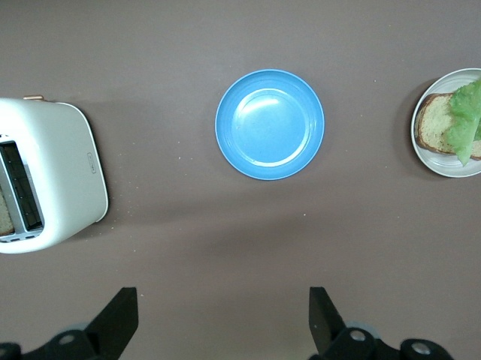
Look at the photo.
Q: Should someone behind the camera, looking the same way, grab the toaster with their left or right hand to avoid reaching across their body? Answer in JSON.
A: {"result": "left"}
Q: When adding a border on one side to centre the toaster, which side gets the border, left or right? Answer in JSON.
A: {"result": "left"}
